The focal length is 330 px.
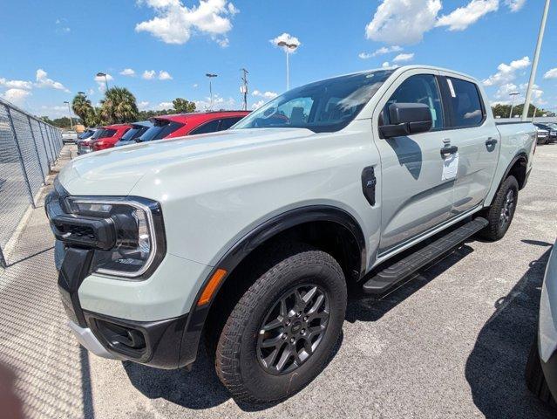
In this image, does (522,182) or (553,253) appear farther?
(522,182)

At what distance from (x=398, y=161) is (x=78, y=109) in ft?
196

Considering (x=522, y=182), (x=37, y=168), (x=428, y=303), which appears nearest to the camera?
(x=428, y=303)

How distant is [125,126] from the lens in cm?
1323

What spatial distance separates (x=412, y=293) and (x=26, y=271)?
425 centimetres

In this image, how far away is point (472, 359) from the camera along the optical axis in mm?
2191

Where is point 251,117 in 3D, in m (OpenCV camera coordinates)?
(-0.27, -0.92, 3.27)

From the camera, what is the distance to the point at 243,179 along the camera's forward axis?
1516mm

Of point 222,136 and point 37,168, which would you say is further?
point 37,168

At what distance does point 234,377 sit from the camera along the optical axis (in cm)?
163

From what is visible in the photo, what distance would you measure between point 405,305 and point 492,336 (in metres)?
0.66

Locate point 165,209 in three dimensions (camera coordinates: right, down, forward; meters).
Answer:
(-0.45, 0.00, 1.31)

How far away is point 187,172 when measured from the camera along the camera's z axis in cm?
143

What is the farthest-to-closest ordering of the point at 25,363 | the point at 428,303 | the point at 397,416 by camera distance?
1. the point at 428,303
2. the point at 25,363
3. the point at 397,416

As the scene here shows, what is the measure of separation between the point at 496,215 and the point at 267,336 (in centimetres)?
349

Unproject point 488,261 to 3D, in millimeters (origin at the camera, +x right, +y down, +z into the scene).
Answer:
(2369, 585, 3678)

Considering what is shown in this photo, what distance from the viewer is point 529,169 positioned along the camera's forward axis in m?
4.54

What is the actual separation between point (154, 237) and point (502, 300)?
3.03 metres

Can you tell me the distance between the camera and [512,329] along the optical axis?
2.49 meters

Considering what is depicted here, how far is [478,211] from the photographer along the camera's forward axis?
3.90m

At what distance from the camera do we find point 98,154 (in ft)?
6.72

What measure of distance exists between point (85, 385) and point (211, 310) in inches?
45.4

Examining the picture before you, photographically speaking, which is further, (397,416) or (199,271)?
(397,416)
